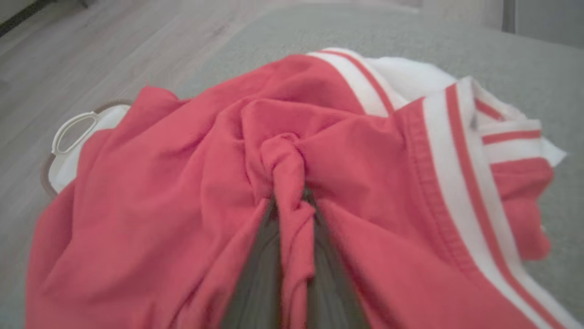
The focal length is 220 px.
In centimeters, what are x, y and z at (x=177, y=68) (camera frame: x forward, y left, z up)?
(80.8, 42.1, 38.8)

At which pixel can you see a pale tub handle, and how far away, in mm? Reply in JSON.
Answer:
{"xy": [75, 132], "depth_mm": 510}

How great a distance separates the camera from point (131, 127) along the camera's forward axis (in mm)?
139

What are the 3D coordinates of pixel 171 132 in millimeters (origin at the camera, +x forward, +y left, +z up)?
(129, 70, 24)

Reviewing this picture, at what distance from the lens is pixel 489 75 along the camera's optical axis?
165 millimetres

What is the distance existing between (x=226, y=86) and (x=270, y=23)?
0.456 ft

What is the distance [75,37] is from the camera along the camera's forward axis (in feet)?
3.127

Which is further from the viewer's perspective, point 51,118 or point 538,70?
point 51,118

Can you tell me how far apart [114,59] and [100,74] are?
86mm

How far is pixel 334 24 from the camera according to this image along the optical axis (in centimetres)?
22.1

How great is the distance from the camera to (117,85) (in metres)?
0.784

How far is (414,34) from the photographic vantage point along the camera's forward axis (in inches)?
7.89

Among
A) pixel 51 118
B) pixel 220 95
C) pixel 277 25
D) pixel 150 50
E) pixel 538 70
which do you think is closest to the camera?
pixel 220 95

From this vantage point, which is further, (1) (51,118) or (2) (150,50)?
(2) (150,50)

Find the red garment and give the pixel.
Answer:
(159, 206)

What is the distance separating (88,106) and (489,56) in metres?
1.048

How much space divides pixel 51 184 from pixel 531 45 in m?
0.765

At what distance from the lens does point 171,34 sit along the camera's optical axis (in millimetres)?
911

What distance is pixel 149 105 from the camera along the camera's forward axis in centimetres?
14.6
